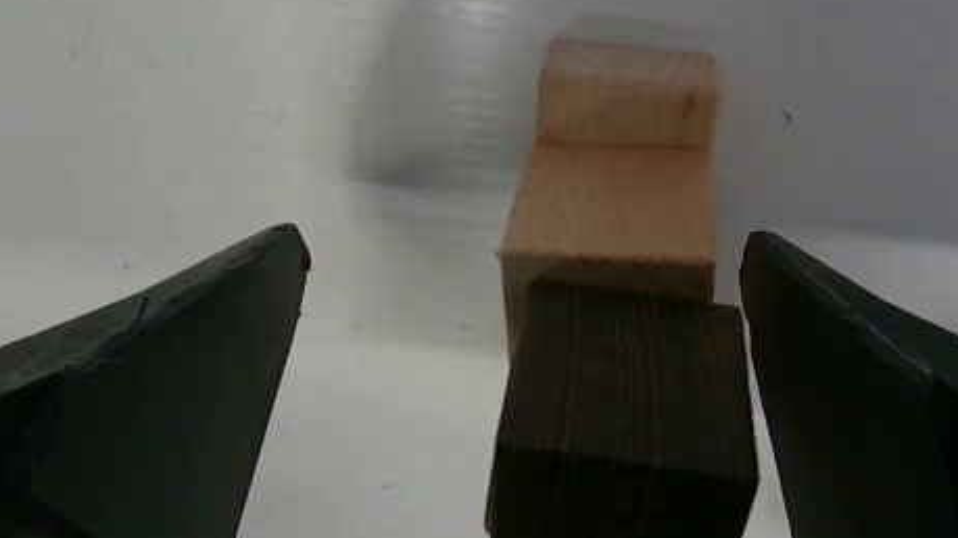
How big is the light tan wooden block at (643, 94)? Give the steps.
Physical size ≈ 3.0 cm
Endpoints: (540, 91), (719, 97)
Size in the image = √((719 - 540)² + (97 - 91)²) = 179 px
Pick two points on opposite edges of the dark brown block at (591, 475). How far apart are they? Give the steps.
Physical size ≈ 3.0 cm
Endpoints: (496, 464), (755, 494)
Size in the image = √((755 - 496)² + (494 - 464)²) = 261 px
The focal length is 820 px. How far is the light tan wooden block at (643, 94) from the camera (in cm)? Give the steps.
Depth = focal length × physical size / size in the image = 820 × 3.0 / 179 = 13.7 cm
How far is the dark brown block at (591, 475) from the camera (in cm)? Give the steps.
Depth = focal length × physical size / size in the image = 820 × 3.0 / 261 = 9.4 cm
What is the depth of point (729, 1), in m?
0.138
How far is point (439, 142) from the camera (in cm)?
16.0
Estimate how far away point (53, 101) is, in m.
0.165
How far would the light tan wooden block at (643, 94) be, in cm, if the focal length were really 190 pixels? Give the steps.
Depth = focal length × physical size / size in the image = 190 × 3.0 / 179 = 3.2 cm
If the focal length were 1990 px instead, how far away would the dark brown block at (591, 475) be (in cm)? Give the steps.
Depth = focal length × physical size / size in the image = 1990 × 3.0 / 261 = 22.9 cm
